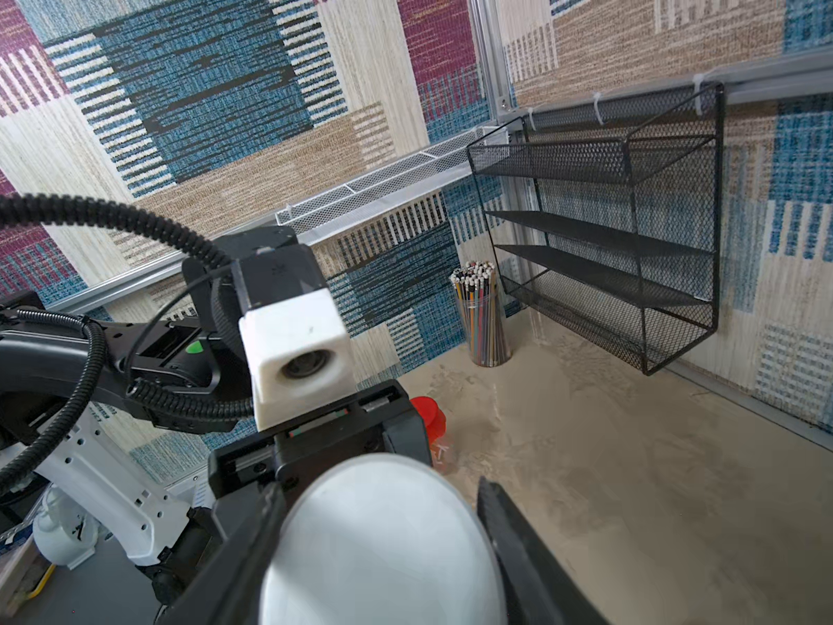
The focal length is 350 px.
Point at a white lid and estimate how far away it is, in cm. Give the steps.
Pixel: (383, 554)
Edges: (280, 539), (488, 539)
Span in the image = 488 - 280 = 208 px
True span ≈ 4.9 cm
Depth = focal length * true span / span in the image = 350 * 4.9 / 208 = 8.2 cm
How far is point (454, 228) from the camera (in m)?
0.790
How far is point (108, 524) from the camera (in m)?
0.392
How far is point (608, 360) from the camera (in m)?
0.620
